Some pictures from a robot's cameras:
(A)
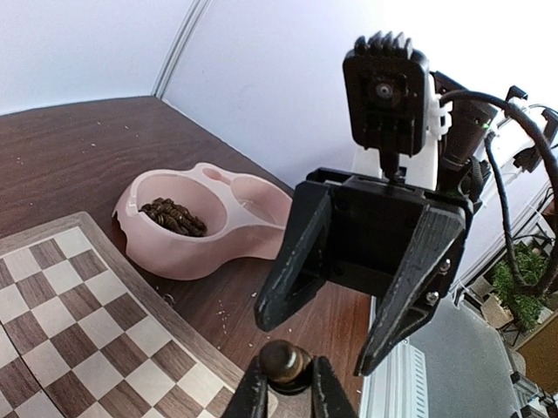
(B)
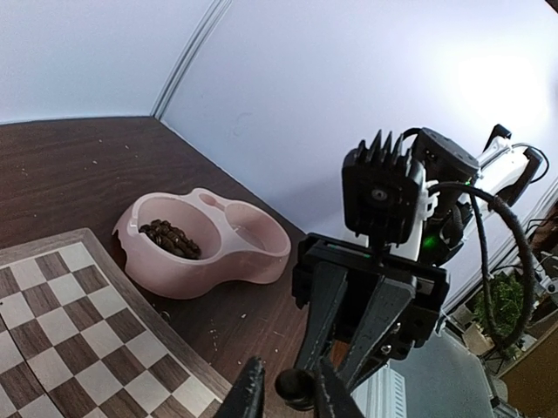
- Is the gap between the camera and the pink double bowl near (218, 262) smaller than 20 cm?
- nope
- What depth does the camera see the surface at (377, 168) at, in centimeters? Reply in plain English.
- Close to 11.5 cm.
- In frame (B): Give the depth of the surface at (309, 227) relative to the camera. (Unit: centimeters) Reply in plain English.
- About 76.7 cm from the camera.
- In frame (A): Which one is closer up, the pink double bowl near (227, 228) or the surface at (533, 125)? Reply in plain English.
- The surface at (533, 125) is the nearer one.
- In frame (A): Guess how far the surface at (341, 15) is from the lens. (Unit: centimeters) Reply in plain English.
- It's about 56.8 cm away.
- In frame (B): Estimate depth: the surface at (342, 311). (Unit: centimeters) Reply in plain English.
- It's roughly 17.0 cm from the lens.
